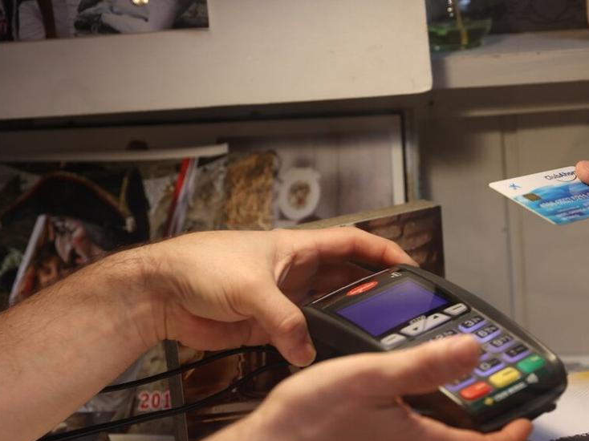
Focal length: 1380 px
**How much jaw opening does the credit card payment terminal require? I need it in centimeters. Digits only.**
7.8

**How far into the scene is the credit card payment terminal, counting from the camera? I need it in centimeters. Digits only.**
84.7

